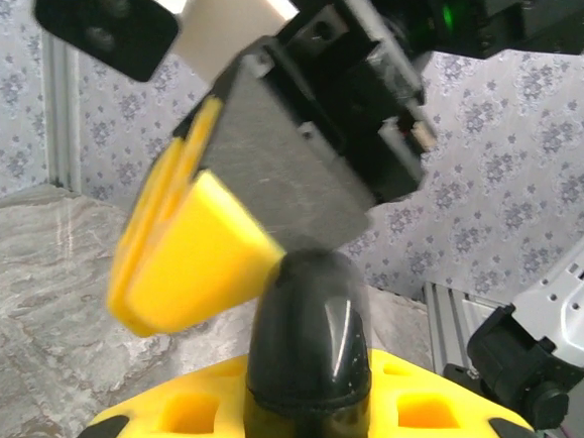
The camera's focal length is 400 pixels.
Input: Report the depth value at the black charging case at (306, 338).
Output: 5.8 centimeters from the camera.
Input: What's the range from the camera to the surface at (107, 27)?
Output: I'd estimate 13.1 centimeters.
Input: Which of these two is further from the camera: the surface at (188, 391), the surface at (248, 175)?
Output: It would be the surface at (248, 175).
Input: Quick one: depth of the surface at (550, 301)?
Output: Depth: 33.1 centimeters.
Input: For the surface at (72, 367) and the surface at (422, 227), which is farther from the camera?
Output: That's the surface at (422, 227).
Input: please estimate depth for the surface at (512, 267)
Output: 66.2 centimeters or so.
